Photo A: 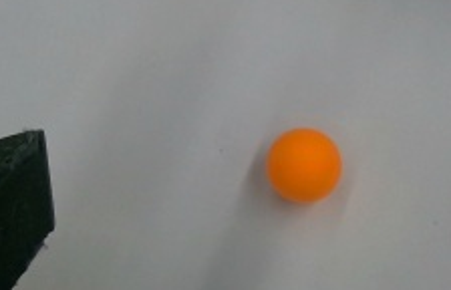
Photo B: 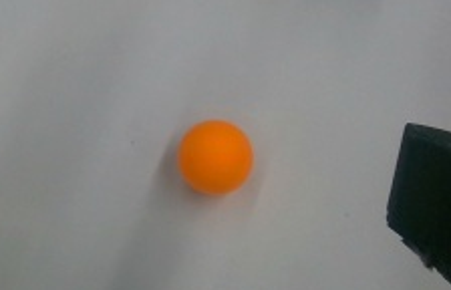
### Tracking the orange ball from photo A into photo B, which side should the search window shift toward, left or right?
left

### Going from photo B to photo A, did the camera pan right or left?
left

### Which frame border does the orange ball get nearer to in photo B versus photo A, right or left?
left

